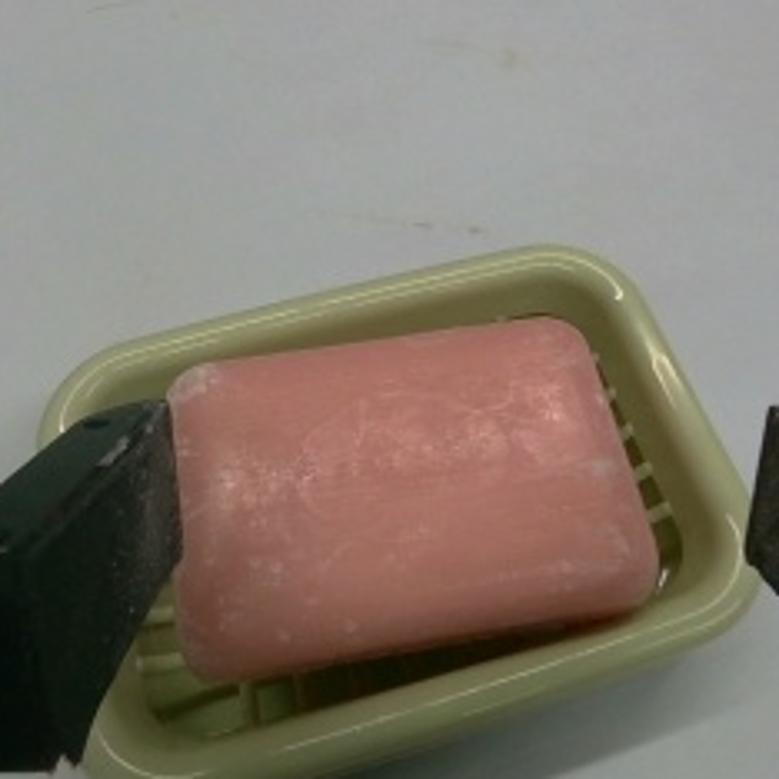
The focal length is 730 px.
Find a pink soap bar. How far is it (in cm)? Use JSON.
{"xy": [414, 517], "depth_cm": 11.3}
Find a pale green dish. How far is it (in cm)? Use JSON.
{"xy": [188, 740], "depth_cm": 11.5}
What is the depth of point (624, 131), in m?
0.213
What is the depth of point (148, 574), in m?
0.086
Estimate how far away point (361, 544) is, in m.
0.111
